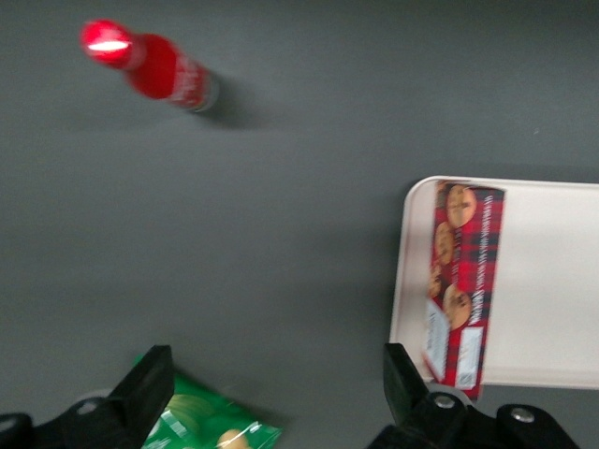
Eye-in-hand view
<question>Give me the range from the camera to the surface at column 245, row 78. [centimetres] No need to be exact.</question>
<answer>That's 40 centimetres.</answer>
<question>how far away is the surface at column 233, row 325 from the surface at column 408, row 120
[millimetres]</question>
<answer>Best guess: 323 millimetres.</answer>
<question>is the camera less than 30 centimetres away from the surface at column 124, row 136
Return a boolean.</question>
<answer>false</answer>
